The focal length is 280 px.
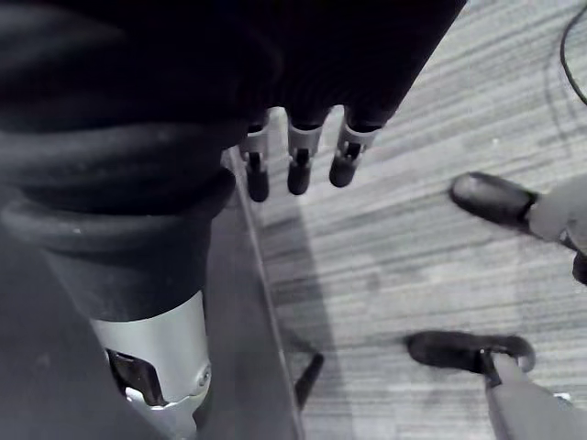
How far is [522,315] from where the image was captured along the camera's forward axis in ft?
1.532

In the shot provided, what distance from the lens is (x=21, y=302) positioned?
0.155 m

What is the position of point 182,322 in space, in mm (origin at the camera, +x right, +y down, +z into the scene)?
(-25, 22, 66)

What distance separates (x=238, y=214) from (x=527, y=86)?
19.93 inches

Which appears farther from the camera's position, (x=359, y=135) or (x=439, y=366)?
(x=439, y=366)

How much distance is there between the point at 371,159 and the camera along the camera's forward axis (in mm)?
531

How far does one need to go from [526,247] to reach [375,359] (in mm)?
335

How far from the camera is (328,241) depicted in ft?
1.889

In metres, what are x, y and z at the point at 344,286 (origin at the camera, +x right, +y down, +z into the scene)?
(0.120, 0.119, 0.569)

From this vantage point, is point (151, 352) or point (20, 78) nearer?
point (20, 78)

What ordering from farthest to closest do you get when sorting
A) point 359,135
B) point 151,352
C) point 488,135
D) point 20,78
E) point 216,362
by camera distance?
point 488,135
point 216,362
point 359,135
point 151,352
point 20,78

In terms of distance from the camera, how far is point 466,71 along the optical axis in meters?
0.467

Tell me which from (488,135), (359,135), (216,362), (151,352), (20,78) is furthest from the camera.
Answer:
(488,135)

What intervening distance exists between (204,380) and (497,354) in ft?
1.796

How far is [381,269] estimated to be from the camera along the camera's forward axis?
1.770 ft

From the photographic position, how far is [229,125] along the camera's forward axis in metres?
0.052

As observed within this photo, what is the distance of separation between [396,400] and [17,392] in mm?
598

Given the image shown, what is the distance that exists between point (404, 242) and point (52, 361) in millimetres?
511

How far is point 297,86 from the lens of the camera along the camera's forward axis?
70 millimetres

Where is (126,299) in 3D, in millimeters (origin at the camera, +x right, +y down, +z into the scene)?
(-32, 14, 56)

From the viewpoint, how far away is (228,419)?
275 millimetres

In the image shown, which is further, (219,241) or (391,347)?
(391,347)

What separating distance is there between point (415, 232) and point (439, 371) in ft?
0.870
